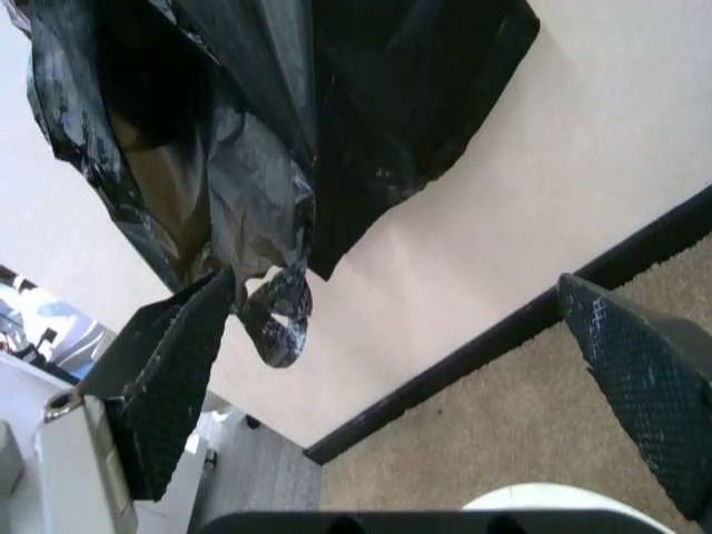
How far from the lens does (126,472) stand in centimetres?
6.9

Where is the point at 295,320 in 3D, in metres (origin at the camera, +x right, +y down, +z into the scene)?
(-0.037, 0.024, 0.235)

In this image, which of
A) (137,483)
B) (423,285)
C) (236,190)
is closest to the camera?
(137,483)

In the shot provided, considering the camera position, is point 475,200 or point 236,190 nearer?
point 236,190

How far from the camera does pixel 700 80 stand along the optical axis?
0.35 meters

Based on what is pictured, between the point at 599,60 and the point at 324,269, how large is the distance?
32.9cm

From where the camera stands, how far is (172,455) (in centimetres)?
8.1

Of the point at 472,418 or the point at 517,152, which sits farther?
the point at 472,418

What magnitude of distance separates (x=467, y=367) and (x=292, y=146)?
503 millimetres

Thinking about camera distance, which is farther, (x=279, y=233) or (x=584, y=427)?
(x=584, y=427)

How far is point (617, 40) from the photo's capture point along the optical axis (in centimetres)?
33.6

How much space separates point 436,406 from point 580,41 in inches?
18.50

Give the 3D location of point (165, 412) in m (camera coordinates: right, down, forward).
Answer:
(-0.040, 0.023, 0.077)

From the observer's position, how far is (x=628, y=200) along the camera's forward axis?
426 millimetres

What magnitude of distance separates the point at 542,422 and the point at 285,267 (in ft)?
1.47

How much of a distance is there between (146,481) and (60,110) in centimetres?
17.2

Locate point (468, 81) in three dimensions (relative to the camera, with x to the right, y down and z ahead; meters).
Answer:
(0.099, -0.121, 0.305)

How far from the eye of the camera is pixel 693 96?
0.36m

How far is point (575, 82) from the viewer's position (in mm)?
360

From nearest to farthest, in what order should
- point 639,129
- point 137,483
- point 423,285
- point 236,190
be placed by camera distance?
1. point 137,483
2. point 236,190
3. point 639,129
4. point 423,285

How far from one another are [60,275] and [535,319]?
74.4 centimetres

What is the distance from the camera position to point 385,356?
62.2cm

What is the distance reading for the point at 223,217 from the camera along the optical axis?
214 mm
